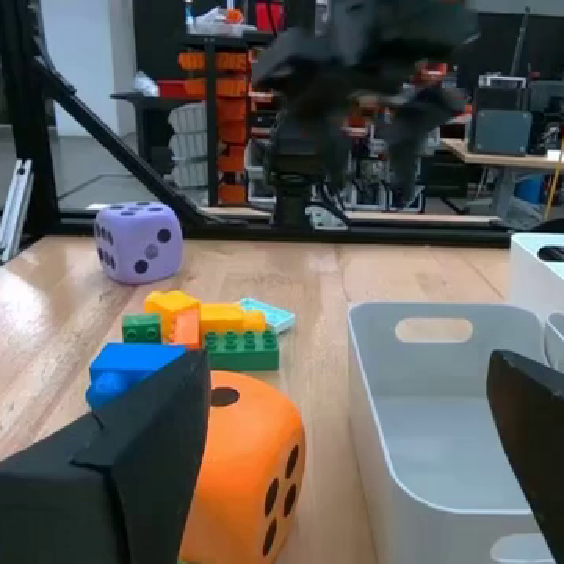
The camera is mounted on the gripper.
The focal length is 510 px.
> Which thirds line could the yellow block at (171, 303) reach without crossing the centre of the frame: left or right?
left
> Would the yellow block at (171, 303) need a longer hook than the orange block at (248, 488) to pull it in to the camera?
yes
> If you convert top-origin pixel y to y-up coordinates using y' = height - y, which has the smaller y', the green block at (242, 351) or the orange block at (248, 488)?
the orange block
